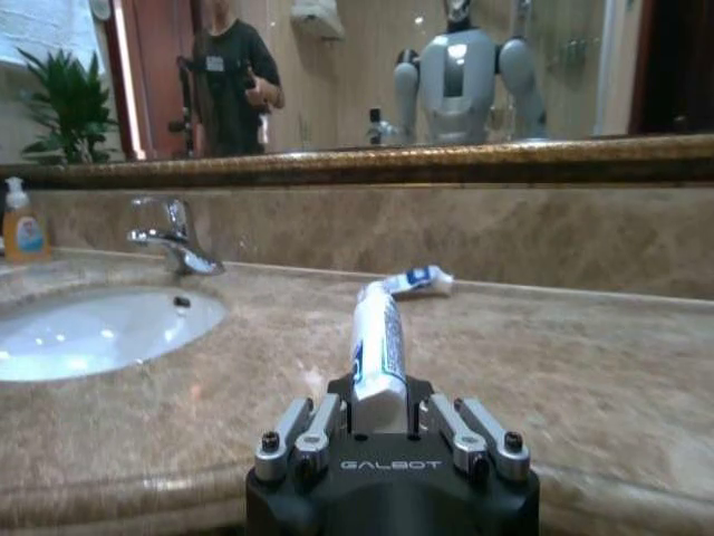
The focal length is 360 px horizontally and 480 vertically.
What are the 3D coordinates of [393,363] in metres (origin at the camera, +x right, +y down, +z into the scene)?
(0.019, 0.039, 0.211)

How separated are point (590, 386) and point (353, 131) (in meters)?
2.556

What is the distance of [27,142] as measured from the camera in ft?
4.023

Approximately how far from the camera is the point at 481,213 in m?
0.606

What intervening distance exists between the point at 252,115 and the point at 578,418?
5.774 feet

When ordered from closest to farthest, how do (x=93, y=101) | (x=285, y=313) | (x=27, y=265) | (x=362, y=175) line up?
1. (x=285, y=313)
2. (x=362, y=175)
3. (x=27, y=265)
4. (x=93, y=101)

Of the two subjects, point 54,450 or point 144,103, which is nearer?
point 54,450

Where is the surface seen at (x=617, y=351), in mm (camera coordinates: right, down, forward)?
(293, 65, 409)

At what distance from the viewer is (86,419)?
349mm

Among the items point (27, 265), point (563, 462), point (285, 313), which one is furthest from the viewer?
point (27, 265)

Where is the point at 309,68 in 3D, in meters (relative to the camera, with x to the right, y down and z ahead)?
(-0.373, -1.140, 2.661)

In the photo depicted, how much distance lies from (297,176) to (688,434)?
2.072ft

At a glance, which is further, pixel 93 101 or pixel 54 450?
pixel 93 101

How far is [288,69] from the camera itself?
2.413 m

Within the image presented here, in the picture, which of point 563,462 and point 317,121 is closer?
point 563,462

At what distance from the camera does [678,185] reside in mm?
506

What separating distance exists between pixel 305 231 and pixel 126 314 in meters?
0.399

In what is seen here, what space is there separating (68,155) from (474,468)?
58.00 inches

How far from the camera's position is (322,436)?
0.439 feet

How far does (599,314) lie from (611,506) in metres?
0.289

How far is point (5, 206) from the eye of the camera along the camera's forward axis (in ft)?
3.071

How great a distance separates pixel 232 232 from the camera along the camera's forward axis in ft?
2.639

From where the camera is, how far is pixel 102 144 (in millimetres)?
1310
